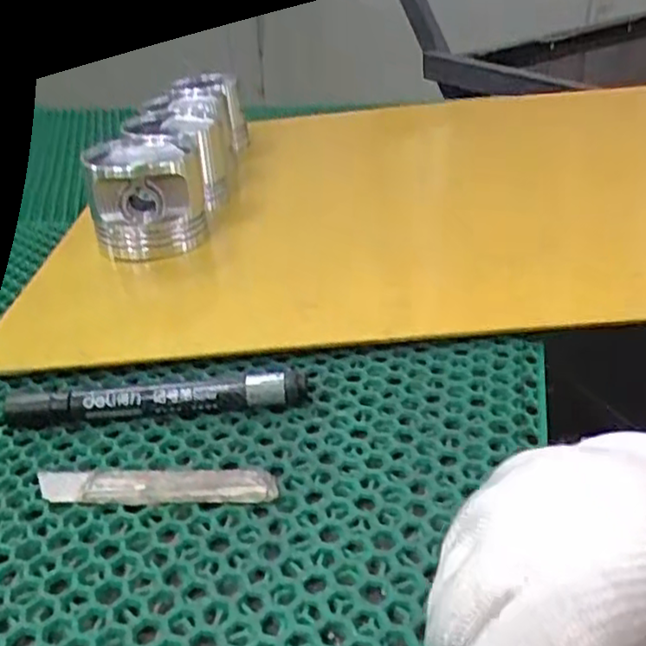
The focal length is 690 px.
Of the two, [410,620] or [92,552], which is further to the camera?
[92,552]

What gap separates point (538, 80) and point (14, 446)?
0.858 meters

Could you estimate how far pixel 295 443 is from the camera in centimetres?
31.3

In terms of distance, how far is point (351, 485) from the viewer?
0.289 m

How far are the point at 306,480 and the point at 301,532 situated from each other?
0.091 feet

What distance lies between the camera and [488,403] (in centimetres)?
32.4

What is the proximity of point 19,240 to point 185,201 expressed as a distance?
0.502 feet

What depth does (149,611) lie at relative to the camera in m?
0.243

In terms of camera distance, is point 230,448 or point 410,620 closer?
point 410,620

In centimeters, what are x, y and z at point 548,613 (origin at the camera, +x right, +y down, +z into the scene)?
(4.0, 5.2, 12.3)

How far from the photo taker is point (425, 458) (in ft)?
0.981

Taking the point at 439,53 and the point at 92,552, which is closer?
the point at 92,552

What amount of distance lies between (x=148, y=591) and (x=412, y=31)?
3.269ft

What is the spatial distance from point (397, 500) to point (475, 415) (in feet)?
0.209

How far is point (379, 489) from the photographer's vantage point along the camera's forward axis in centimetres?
28.6

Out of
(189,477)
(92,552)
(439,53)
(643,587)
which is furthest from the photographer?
(439,53)

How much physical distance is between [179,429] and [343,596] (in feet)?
0.395

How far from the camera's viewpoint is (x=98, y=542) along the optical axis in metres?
0.269

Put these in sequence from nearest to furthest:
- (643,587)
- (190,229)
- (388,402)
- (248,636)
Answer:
(643,587) < (248,636) < (388,402) < (190,229)

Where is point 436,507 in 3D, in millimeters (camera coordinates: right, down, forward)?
(45, 74, 274)

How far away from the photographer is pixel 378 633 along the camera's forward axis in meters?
0.231

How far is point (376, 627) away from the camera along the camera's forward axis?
0.764ft

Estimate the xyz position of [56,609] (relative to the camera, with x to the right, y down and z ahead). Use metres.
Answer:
(-0.095, 0.102, 0.247)
